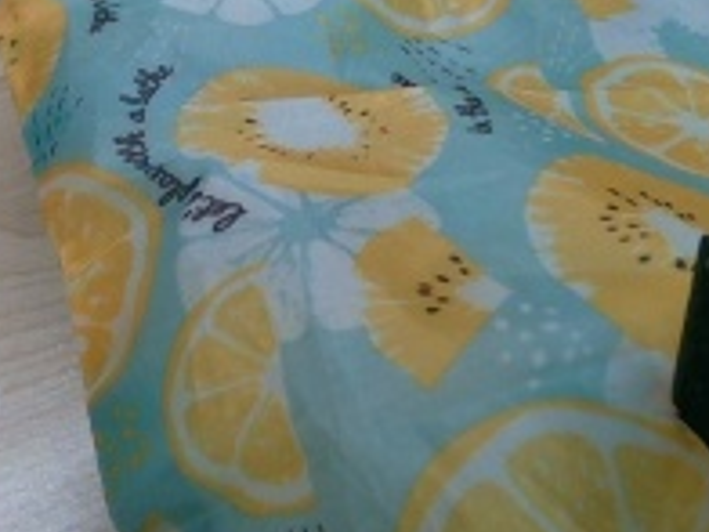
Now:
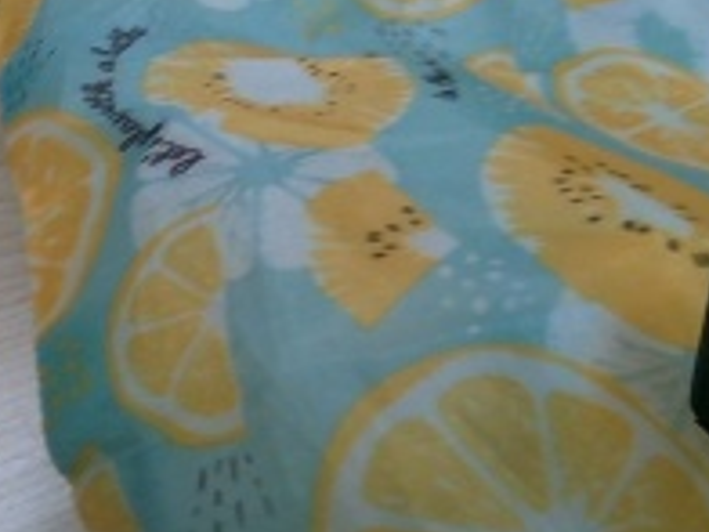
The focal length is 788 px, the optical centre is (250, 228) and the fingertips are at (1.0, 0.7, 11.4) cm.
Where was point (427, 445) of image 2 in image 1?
[501, 511]
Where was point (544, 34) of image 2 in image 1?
[568, 44]
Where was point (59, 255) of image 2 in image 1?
[105, 315]
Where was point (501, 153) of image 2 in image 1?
[543, 191]
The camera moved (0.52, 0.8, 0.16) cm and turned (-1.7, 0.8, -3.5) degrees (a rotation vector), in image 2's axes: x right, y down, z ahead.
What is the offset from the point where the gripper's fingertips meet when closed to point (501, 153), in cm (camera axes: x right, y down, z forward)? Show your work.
Same point in image 1: (543, 191)
Lens distortion: small
With the camera's turn undone = (543, 191) rotated by (1.7, -0.8, 3.5) degrees = (533, 185)
Parallax in x = 533 - 501 = 32 px
Pixels from centre = 533 - 250 = 283 px
Depth = (focal length · move right - pixels from centre · move ahead) / parallax = (788 · 0.52 - 283 · 0.16) / 32 = (409.76 - 45.28) / 32 = 364.48 / 32 = 11.4 cm
Right of the camera = (x - centre x) · depth / focal length = (501 - 250) · 11.4 / 788 = 3.6 cm
Down from the camera = (y - centre y) · depth / focal length = (153 - 228) · 11.4 / 788 = -1.1 cm
From the fingertips = (right, down, depth) - fingertips = (3.6, -1.1, 11.4) - (1.0, 0.7, 11.4) = (2.6, -1.8, 0.0) cm
Between the fingers? maybe
